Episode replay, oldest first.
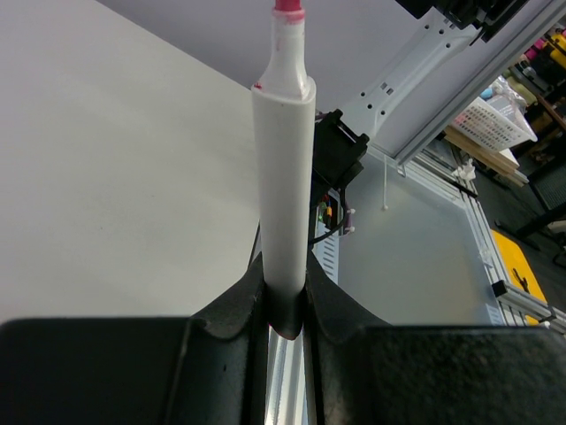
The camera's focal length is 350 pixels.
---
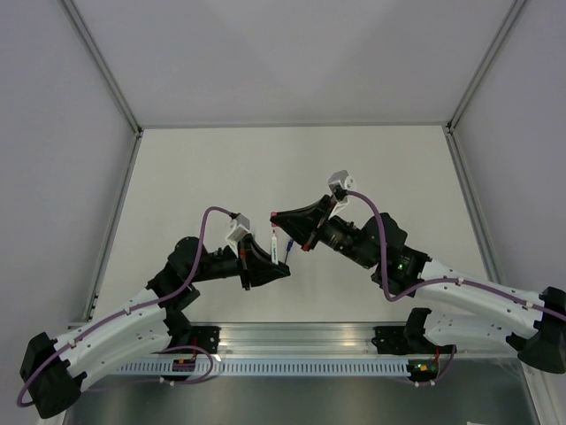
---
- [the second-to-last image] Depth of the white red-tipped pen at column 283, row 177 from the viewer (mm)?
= 79
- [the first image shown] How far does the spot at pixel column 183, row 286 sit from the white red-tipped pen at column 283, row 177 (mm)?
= 325
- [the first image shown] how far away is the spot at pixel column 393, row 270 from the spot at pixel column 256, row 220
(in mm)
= 251
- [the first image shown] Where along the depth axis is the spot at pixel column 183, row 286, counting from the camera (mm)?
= 372
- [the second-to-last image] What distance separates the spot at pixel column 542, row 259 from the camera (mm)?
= 3067
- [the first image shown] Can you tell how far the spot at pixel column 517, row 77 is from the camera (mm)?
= 4252
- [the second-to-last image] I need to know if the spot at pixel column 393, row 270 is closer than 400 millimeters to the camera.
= no
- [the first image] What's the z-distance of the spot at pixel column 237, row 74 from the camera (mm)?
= 738
